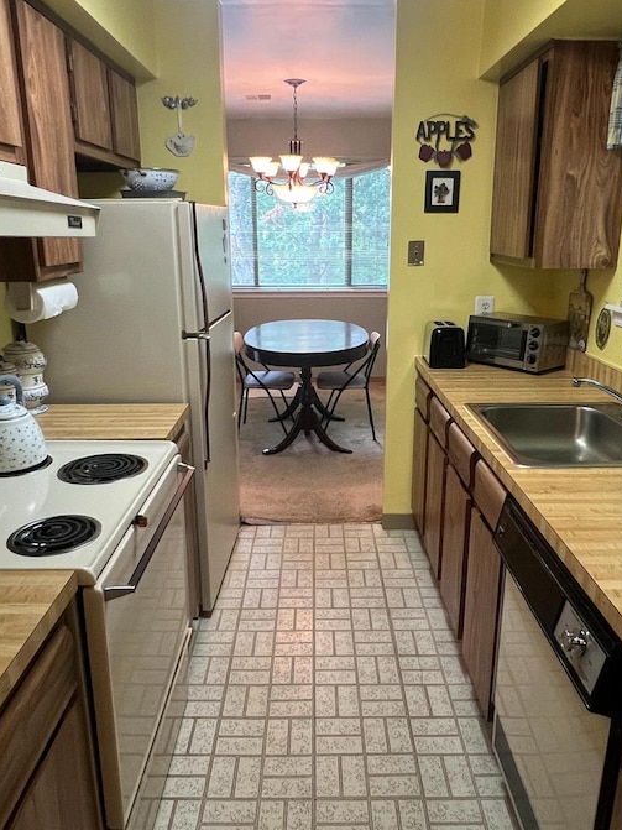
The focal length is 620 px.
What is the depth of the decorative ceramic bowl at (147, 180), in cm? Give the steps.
Edges: (123, 179), (178, 179)
Actual size ~ 19.9 cm
Apparent size = 178 - 123 = 55 px
Distance from the camera = focal length * actual size / apparent size = 620 * 19.9 / 55 = 224.3 cm
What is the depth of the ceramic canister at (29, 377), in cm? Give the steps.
Edges: (14, 341), (46, 409)
Actual size ~ 24.6 cm
Apparent size = sqrt((46 - 14)**2 + (409 - 341)**2) = 75 px
Distance from the camera = focal length * actual size / apparent size = 620 * 24.6 / 75 = 203.4 cm
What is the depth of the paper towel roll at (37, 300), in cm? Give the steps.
Edges: (6, 303), (78, 300)
Actual size ~ 21.2 cm
Apparent size = sqrt((78 - 6)**2 + (303 - 300)**2) = 72 px
Distance from the camera = focal length * actual size / apparent size = 620 * 21.2 / 72 = 182.6 cm
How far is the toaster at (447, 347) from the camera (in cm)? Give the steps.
Edges: (445, 320), (445, 369)
Actual size ~ 22.1 cm
Apparent size = 369 - 320 = 49 px
Distance from the camera = focal length * actual size / apparent size = 620 * 22.1 / 49 = 279.6 cm
